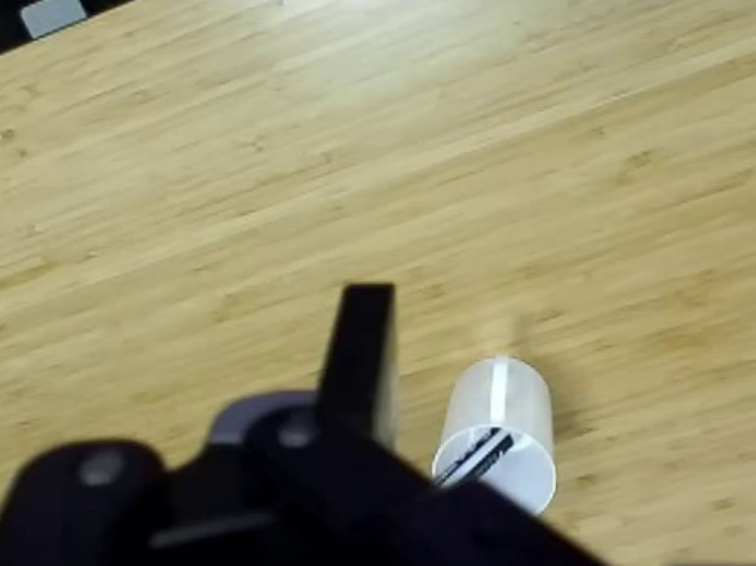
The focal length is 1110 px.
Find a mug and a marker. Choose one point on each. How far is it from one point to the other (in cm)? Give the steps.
Mug: pixel (527, 404), depth ≈ 67.0 cm
Marker: pixel (482, 455), depth ≈ 64.6 cm
Offset across the image ≈ 3.7 cm
Depth offset = 67.0 − 64.6 = 2.4 cm
Straight-line distance = √(offset across the image² + depth offset²) = √(3.7² + 2.4²) = 4.4 cm
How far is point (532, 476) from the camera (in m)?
0.66
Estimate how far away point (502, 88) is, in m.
0.64
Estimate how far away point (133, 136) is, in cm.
66.9
